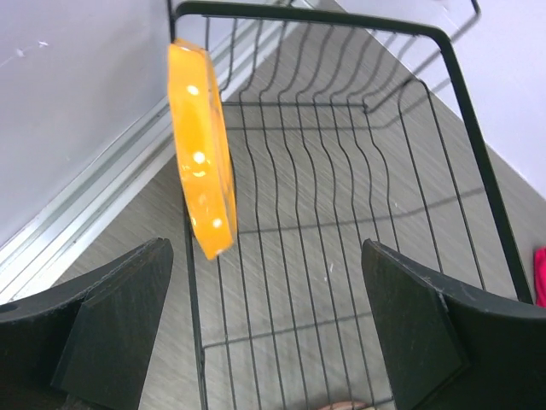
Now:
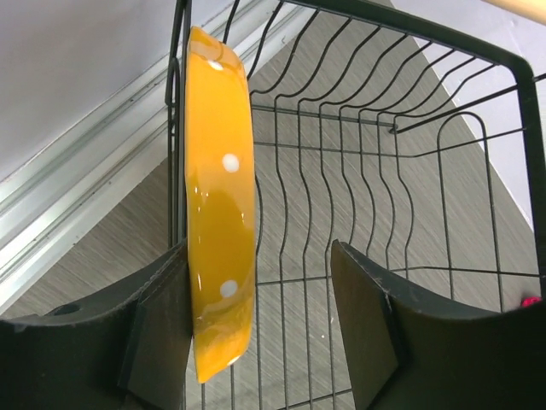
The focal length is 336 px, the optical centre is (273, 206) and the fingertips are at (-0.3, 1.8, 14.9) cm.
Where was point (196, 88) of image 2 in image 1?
[174, 68]
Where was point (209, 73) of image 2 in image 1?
[181, 57]
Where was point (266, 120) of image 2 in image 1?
[256, 113]
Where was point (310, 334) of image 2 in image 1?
[311, 275]
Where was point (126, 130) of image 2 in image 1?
[152, 136]
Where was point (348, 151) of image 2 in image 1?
[324, 127]
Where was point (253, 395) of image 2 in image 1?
[268, 323]
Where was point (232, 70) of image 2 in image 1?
[197, 52]
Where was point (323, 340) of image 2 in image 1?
[325, 281]
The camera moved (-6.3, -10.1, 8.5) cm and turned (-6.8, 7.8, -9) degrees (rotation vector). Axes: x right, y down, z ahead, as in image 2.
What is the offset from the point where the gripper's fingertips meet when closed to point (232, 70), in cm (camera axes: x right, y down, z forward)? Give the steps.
Match in image 1: (197, 52)
Lens distortion: small
With the camera's turn undone = (197, 52) rotated by (6.8, -7.8, 9) degrees = (172, -22)
Shift in y = -22 - 70 = -92 px
Pixels from centre = -22 - 206 = -228 px
Depth = (focal length * move down - pixels from centre * move ahead) / shift = (336 * (-10.1) - (-228) * 8.5) / (-92) = (-3393.6 - (-1938)) / (-92) = -1455.6 / (-92) = 15.8 cm
Right of the camera = (x - centre x) * depth / focal length = (232 - 273) * 15.8 / 336 = -1.9 cm
Down from the camera = (y - centre y) * depth / focal length = (70 - 206) * 15.8 / 336 = -6.4 cm
Offset = (right, down, depth) - fingertips = (-1.9, -6.4, 15.8) - (-0.3, 1.8, 14.9) = (-1.6, -8.2, 0.9) cm
Between the fingers? no
